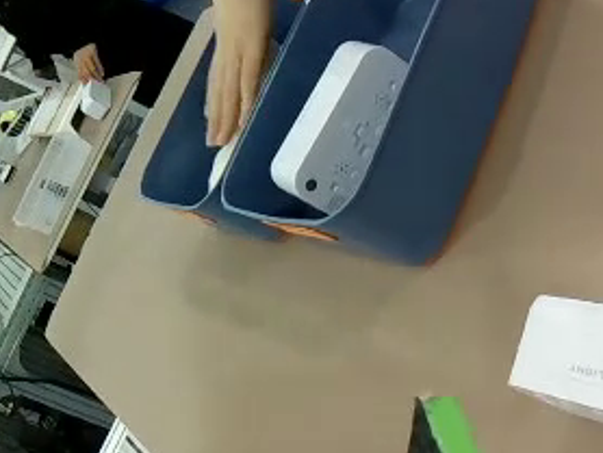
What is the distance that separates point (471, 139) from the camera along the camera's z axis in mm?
552

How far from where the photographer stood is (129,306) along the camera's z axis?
0.966 metres

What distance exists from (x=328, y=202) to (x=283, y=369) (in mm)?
145

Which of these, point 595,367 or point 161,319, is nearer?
point 595,367

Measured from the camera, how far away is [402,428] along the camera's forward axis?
0.510m

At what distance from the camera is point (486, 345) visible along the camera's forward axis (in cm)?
48.6

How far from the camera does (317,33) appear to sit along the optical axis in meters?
0.693

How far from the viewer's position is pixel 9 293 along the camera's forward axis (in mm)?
2220

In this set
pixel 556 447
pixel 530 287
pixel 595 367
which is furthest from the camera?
pixel 530 287

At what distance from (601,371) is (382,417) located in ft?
0.735

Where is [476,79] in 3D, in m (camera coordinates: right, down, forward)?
(0.126, -0.103, 0.546)

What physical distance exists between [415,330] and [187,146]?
413mm

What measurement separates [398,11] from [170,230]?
1.326ft

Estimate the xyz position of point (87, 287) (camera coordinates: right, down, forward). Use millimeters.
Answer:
(-310, 90, 1113)

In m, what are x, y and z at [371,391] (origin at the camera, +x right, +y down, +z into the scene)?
(0.052, 0.116, 0.549)

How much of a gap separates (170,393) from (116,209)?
475mm

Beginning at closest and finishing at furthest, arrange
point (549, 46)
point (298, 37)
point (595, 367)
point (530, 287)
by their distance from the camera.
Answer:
1. point (595, 367)
2. point (530, 287)
3. point (549, 46)
4. point (298, 37)

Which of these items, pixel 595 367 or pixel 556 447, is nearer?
pixel 595 367

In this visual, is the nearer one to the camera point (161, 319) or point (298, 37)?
point (298, 37)

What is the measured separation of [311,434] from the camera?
57.8 cm

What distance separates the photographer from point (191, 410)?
0.729 meters

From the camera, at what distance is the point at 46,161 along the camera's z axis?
2.372m

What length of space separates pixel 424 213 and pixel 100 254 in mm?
710
